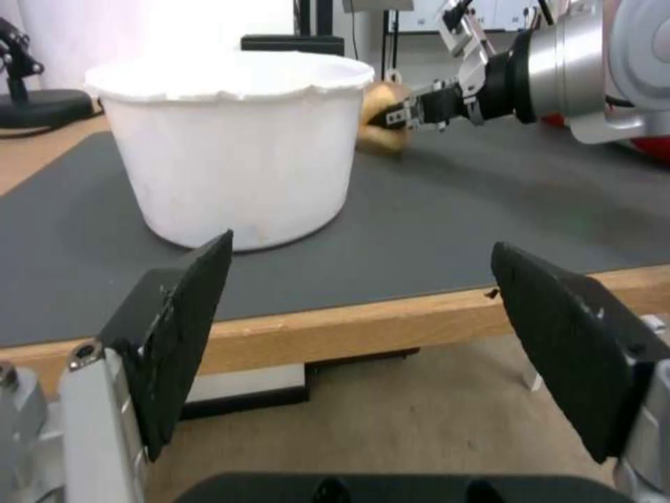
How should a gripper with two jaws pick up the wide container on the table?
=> It should pinch one section of the wall at the rim, with one jaw inside and the other outside.
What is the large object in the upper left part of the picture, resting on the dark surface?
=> It is a white, round tub with a wavy rim.
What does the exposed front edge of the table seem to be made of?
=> It seems to be made of wood.
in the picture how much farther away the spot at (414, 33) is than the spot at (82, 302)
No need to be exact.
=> The gap is 97 inches.
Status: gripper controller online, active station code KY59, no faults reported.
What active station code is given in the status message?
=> The code is KY59.
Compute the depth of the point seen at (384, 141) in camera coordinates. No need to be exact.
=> I'd say 17 inches.
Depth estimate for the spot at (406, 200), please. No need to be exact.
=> It's roughly 13 inches from the lens.
